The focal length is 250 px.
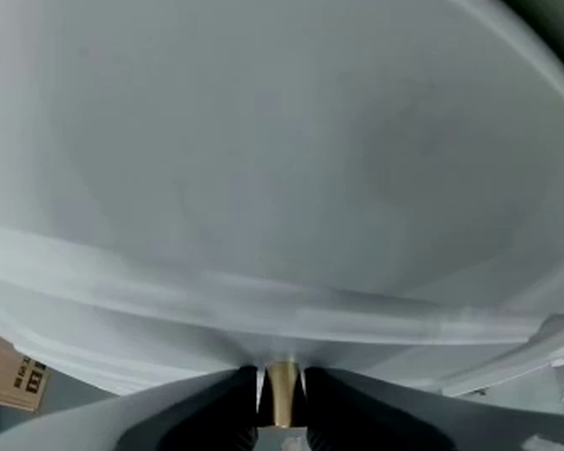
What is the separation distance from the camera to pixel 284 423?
8.2 centimetres

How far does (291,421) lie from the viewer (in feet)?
0.27

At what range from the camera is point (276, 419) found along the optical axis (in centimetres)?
8.2

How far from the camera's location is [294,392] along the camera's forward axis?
0.288 ft
